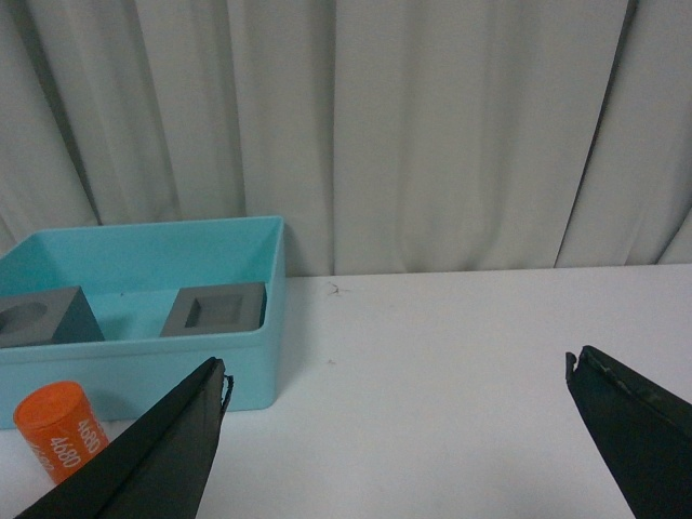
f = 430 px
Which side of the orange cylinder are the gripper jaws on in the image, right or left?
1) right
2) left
1
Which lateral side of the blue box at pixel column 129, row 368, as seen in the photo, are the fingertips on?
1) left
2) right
2
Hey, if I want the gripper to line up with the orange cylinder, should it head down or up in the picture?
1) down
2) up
1
